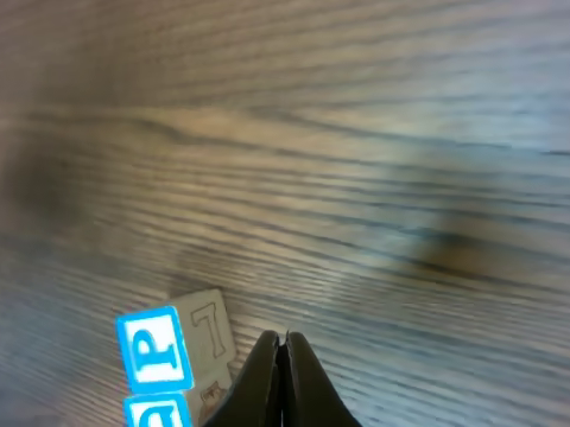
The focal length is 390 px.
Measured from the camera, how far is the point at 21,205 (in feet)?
0.69

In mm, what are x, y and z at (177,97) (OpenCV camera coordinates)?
(-47, -51, 167)

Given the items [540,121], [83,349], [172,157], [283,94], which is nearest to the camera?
[540,121]

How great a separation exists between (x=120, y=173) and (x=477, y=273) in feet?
0.51

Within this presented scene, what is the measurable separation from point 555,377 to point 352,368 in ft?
0.21

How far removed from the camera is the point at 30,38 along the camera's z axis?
203mm

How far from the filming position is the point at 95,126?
0.19 m

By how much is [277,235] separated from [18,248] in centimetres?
15.8

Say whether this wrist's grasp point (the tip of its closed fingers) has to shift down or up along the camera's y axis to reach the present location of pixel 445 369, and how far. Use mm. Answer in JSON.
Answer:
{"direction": "down", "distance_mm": 18}

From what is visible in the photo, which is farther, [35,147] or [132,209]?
[35,147]

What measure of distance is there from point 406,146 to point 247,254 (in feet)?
0.24

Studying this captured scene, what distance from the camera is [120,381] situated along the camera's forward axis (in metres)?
0.19

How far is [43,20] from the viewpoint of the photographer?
0.20 meters

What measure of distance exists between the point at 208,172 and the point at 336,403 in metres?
0.12

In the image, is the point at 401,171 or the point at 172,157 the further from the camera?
the point at 172,157

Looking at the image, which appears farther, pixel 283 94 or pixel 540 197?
pixel 283 94

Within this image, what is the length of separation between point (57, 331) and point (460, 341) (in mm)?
194

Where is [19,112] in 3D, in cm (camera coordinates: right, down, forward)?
(-14.6, -5.6, 20.8)

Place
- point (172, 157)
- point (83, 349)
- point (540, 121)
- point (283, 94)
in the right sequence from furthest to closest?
point (83, 349) > point (172, 157) > point (283, 94) > point (540, 121)

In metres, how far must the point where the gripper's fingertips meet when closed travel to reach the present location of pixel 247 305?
0.06

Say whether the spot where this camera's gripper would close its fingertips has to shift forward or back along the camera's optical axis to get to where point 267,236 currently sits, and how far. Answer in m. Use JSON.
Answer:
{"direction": "forward", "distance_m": 0.058}

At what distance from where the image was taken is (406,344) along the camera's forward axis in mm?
134

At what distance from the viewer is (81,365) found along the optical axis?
0.643 feet

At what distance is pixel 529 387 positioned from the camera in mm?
120

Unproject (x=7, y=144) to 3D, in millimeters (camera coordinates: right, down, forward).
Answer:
(-156, -39, 213)

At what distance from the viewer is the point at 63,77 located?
19.4 centimetres

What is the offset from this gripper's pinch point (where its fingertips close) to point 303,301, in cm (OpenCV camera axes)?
(0.8, 0.0, 5.3)
